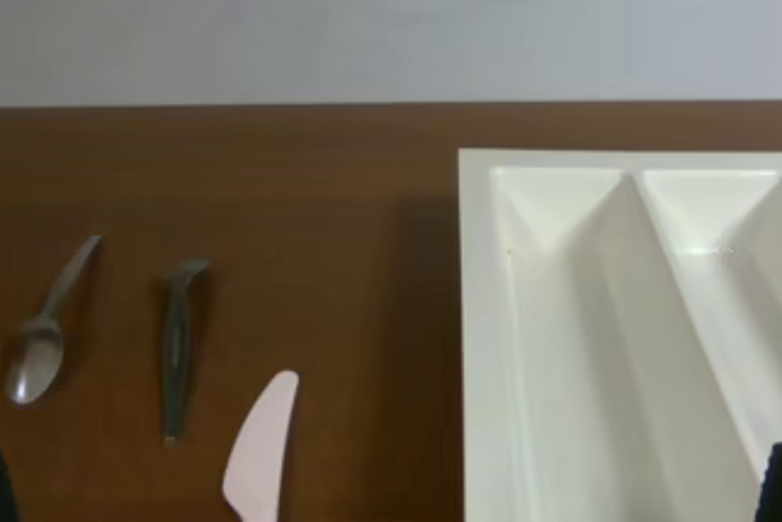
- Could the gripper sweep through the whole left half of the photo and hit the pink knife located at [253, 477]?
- Yes.
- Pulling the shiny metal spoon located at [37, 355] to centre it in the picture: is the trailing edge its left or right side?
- Left.
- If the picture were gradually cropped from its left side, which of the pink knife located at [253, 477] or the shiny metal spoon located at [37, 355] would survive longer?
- The pink knife.
